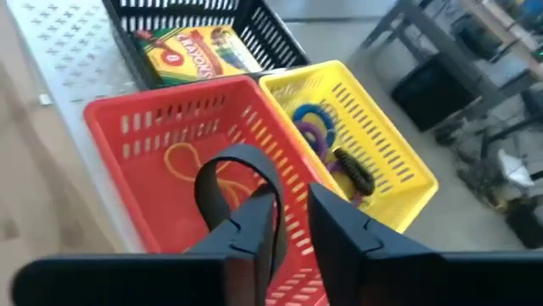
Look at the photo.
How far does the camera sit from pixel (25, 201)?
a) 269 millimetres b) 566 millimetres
a
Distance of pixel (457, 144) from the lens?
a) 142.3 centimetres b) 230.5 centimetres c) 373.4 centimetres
b
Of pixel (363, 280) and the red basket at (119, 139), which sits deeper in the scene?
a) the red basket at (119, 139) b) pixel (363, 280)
a
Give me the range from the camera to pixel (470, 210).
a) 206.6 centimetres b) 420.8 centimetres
a
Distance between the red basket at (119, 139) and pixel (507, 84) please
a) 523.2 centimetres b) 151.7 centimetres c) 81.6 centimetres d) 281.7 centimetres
d
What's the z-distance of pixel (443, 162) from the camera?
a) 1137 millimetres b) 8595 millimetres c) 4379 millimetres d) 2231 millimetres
d
